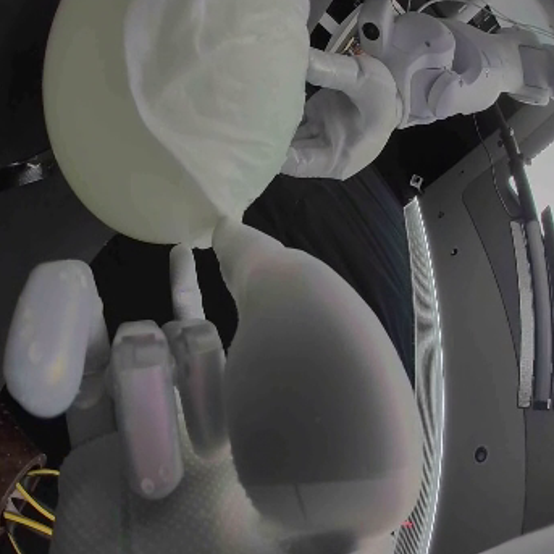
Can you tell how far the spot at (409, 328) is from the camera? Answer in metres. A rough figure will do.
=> The spot at (409, 328) sits about 1.53 metres away.
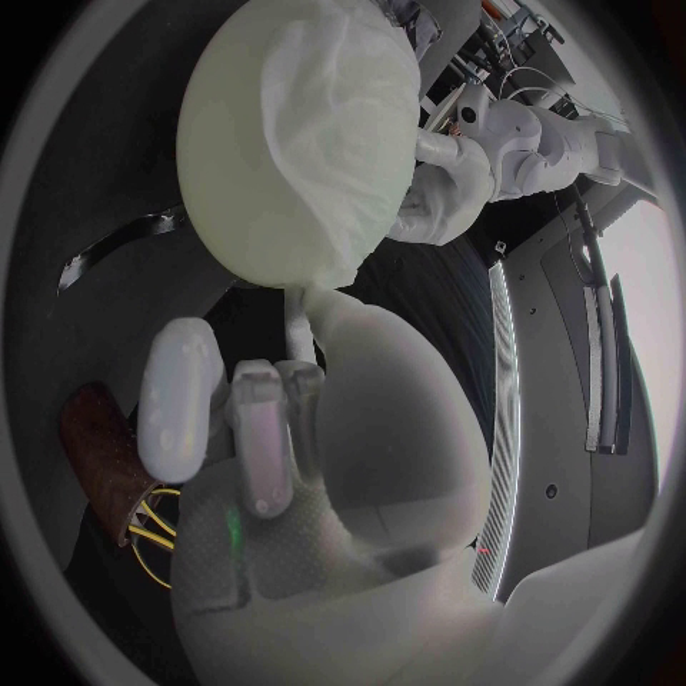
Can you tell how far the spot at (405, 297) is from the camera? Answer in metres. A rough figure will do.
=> The spot at (405, 297) sits about 1.04 metres away.
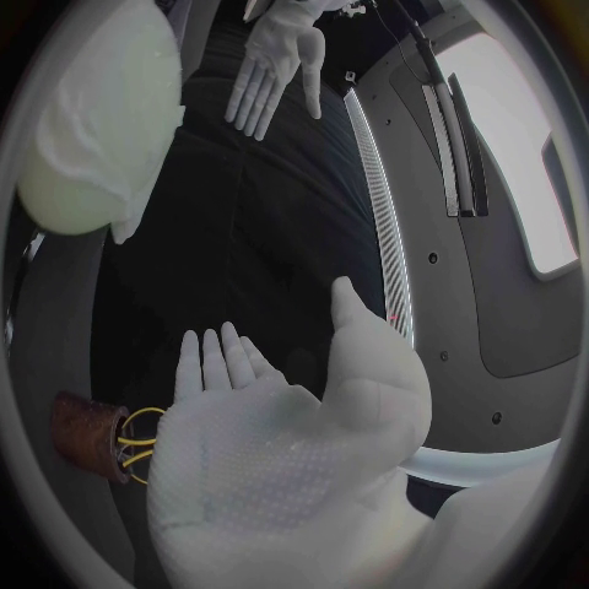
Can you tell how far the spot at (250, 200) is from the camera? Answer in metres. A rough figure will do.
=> The spot at (250, 200) sits about 0.75 metres away.
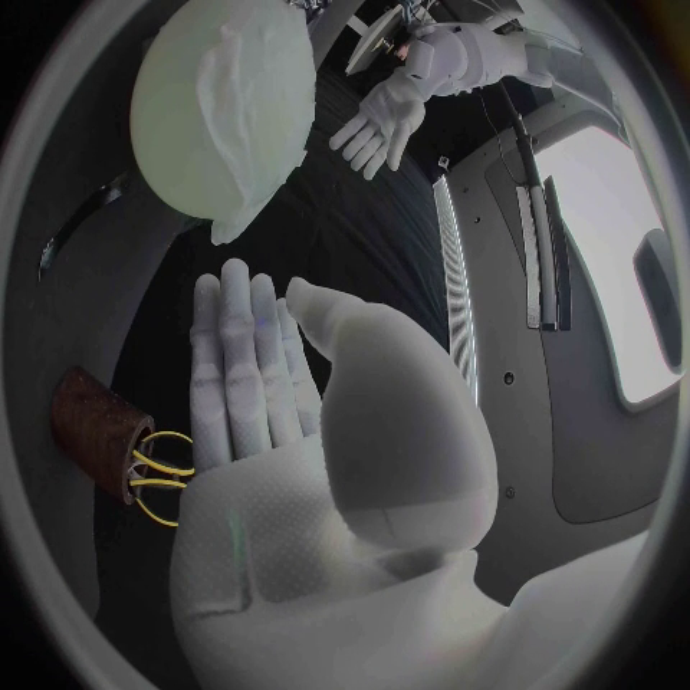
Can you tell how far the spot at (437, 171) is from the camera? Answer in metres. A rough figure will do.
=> The spot at (437, 171) sits about 2.03 metres away.
